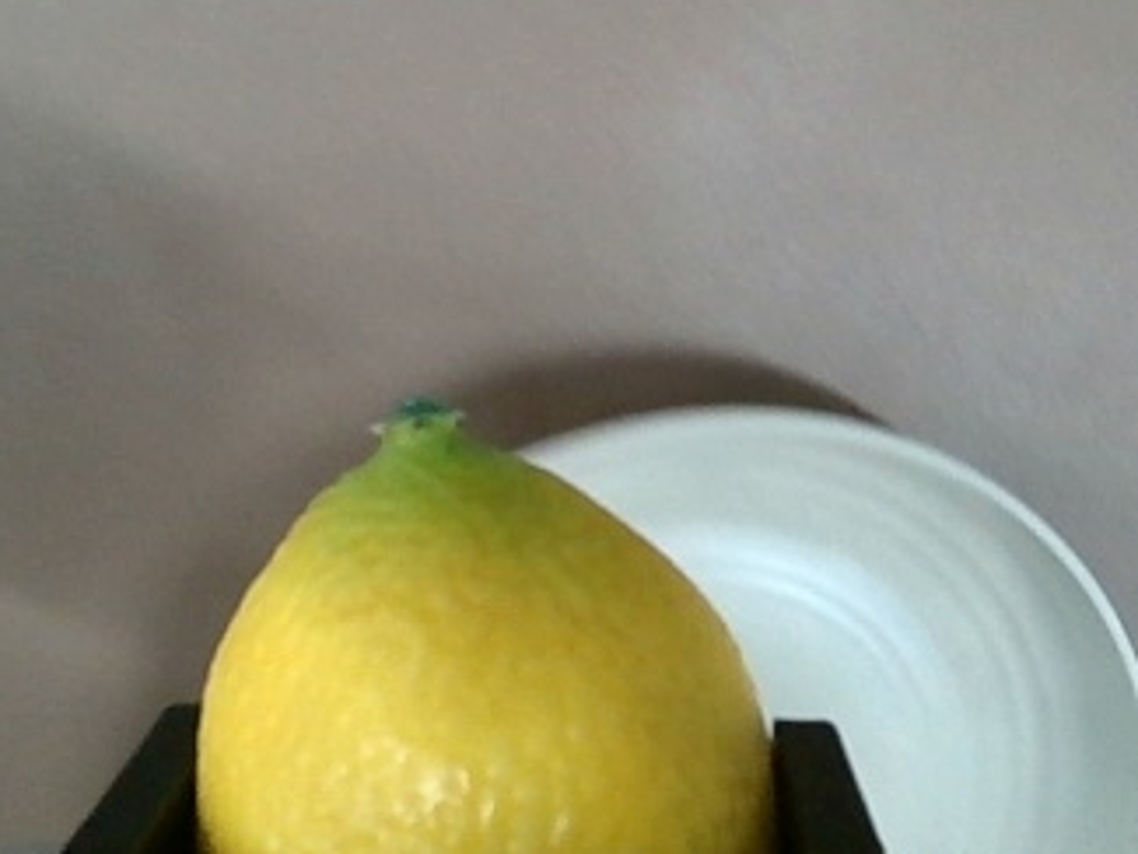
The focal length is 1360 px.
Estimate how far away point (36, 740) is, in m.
0.25
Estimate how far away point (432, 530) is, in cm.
13.6
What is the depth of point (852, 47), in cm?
26.0
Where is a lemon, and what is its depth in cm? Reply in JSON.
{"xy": [491, 838], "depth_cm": 11.6}
